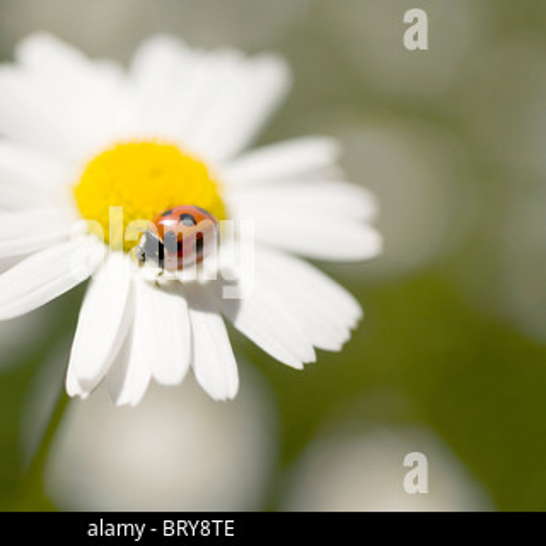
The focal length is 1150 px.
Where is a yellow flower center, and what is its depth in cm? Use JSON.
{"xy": [142, 188], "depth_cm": 8.7}
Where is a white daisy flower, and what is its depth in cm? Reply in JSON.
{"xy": [147, 174], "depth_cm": 8.9}
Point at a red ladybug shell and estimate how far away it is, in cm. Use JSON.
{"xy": [185, 234], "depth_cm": 8.1}
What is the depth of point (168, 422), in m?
0.120
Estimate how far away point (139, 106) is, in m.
0.102
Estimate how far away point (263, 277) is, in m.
0.090
